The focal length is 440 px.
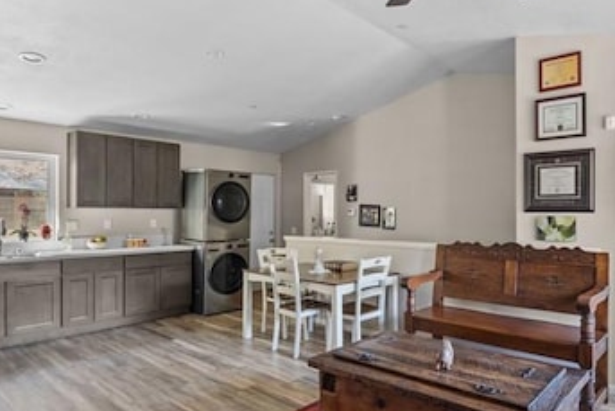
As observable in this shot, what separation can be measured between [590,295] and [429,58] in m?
3.13

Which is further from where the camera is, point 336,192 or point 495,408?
point 336,192

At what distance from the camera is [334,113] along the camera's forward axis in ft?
20.7

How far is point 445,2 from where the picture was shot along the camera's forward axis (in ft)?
10.3

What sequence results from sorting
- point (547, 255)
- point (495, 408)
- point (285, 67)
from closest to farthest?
point (495, 408)
point (547, 255)
point (285, 67)

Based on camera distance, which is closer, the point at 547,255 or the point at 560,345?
the point at 560,345

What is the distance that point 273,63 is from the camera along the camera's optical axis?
460 cm

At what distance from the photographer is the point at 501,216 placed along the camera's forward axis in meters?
4.94

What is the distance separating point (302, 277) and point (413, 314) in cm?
124

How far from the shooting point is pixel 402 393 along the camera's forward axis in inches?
85.1

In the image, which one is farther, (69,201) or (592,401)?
(69,201)

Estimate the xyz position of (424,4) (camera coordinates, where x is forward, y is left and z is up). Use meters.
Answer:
(3.25, -0.89, 1.49)

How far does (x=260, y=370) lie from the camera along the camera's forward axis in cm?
393

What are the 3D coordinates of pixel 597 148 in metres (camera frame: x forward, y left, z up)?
(3.09, -2.27, 0.45)

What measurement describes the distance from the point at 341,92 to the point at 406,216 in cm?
184

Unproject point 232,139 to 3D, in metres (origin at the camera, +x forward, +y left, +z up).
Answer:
(7.08, 1.01, 0.98)

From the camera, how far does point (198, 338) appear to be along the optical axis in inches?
198

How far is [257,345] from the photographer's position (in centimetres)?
466

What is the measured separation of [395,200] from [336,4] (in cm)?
310

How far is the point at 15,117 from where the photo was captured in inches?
223

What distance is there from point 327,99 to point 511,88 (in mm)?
2257

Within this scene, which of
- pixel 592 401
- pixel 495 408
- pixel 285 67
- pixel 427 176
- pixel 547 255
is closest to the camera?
pixel 495 408

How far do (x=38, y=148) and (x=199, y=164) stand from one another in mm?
1968
